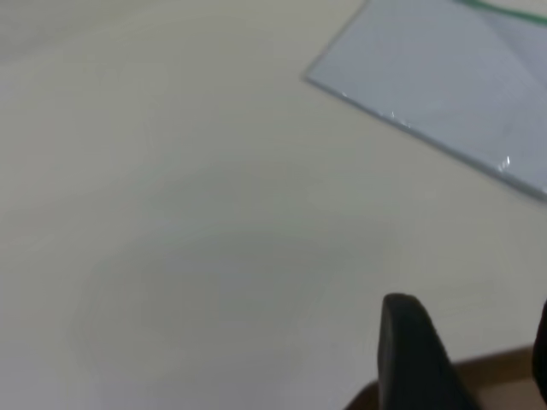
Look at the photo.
How far are the brown strip at pixel [504, 376] and the point at pixel [453, 77] from each other? Tell me briefly.
Answer:
Estimated: 0.345 m.
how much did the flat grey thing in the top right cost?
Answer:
i can't tell its price from a photo.
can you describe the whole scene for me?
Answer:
a mostly bare, pale surface fills the view, with a flat greyish item at the top right that has a bit of green by it. black gripper fingers poke in at the bottom right, near something brown. the picture is a bit blurry.
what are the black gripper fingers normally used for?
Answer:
grabbing and holding things
